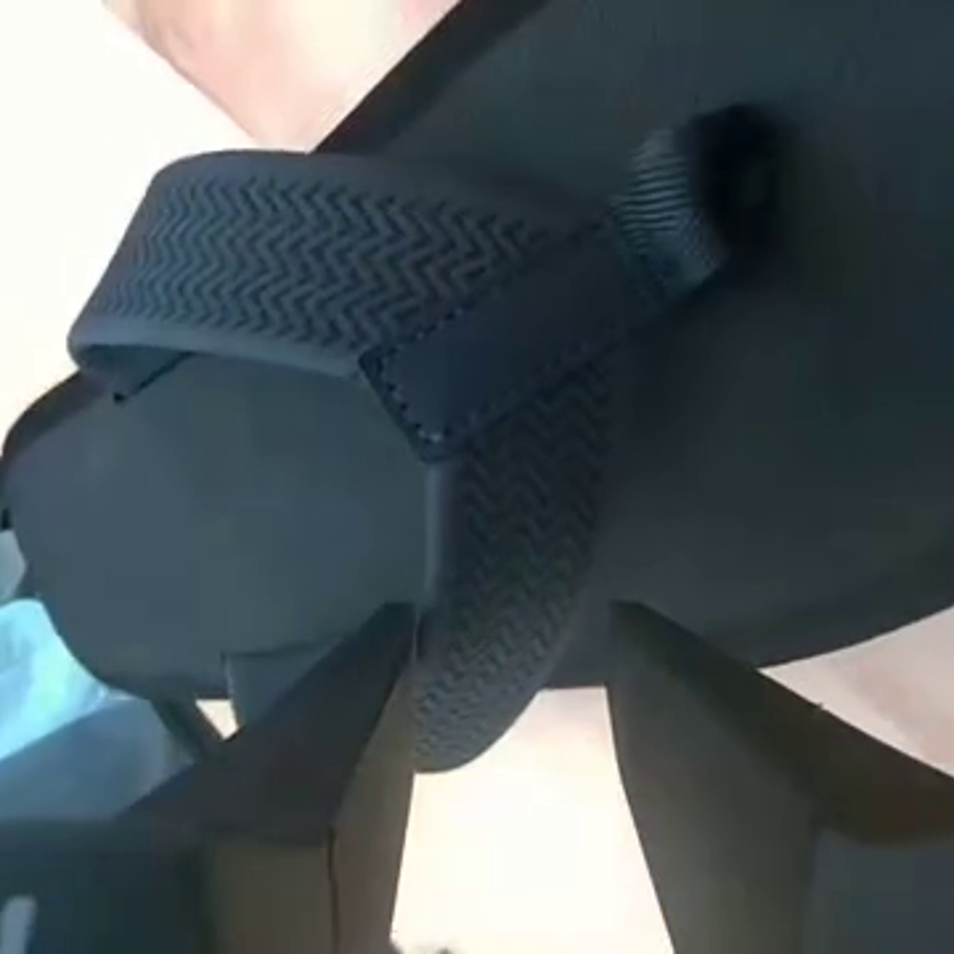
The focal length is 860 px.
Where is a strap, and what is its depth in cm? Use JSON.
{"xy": [303, 261], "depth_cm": 11.6}
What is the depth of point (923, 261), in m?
0.099
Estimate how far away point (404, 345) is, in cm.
11.0
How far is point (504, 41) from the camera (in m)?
0.118
